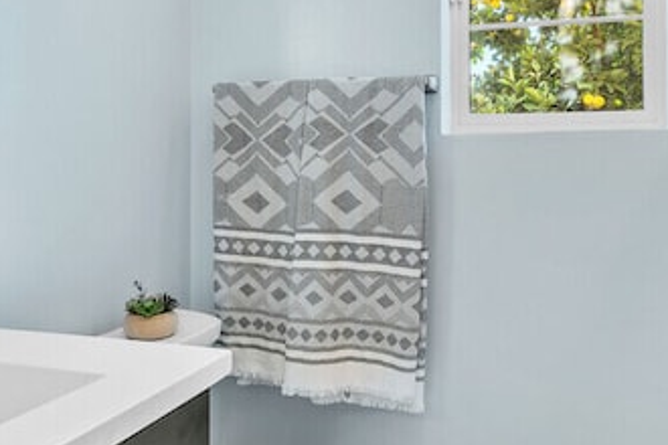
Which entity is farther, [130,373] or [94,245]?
[94,245]

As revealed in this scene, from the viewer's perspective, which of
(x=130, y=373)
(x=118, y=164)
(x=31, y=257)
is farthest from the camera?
(x=118, y=164)

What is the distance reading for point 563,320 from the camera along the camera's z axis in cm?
175

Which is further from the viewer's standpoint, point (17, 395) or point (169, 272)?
point (169, 272)

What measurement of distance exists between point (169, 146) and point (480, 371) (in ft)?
3.43

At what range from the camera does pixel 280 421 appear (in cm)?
207

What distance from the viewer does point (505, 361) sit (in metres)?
1.81

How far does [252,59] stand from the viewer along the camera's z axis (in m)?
2.00

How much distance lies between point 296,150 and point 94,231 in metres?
0.54

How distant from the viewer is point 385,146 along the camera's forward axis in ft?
5.87

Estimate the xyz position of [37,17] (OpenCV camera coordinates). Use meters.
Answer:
(-0.63, -0.44, 1.51)

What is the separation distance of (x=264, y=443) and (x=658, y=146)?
135 centimetres

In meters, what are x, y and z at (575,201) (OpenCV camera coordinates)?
(0.60, -0.05, 1.71)

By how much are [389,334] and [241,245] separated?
0.48 meters

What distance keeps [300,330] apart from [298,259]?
18cm

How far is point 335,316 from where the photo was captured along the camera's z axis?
6.14 feet

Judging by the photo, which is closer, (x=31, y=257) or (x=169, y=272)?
(x=31, y=257)

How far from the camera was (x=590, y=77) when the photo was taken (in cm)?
173

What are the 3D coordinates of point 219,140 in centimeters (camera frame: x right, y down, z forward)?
(-32, -23, 196)

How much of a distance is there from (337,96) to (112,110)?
1.85ft

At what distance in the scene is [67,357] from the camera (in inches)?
42.6

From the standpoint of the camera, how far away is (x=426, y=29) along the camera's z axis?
71.2 inches

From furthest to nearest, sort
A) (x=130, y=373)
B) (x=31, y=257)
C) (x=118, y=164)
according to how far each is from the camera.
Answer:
(x=118, y=164), (x=31, y=257), (x=130, y=373)
